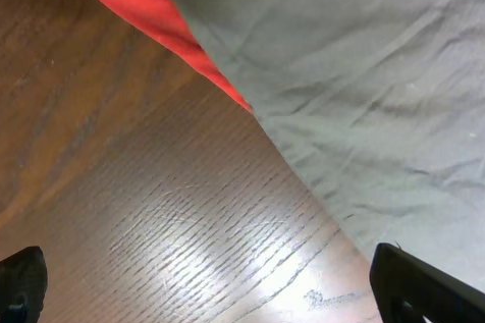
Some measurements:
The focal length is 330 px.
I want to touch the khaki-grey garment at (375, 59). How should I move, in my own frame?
99 millimetres right, 40 millimetres up, 127 millimetres forward
